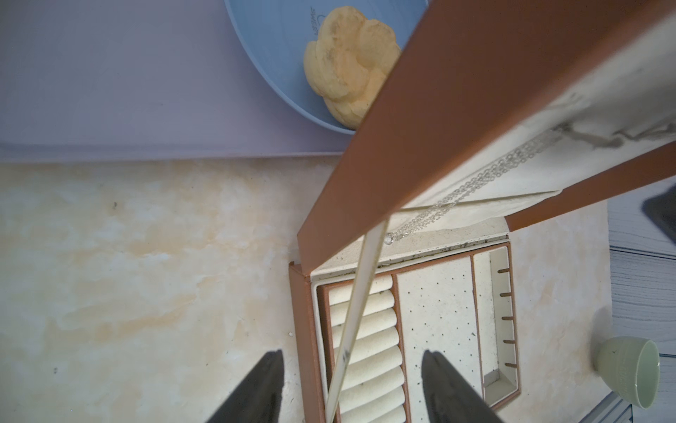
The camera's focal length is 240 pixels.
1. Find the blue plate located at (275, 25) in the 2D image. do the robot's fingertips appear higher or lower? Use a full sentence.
The robot's fingertips are lower in the 2D image.
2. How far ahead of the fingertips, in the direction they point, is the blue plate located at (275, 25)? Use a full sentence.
Counting only the direction the gripper points, the blue plate located at (275, 25) is ahead of the jaw tips by 187mm.
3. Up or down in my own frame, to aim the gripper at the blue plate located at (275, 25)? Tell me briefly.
Go up.
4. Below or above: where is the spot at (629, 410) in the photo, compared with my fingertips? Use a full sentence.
In the photo, the spot at (629, 410) is below the fingertips.
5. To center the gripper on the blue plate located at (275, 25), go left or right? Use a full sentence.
In this image, the blue plate located at (275, 25) sits on the gripper's left.
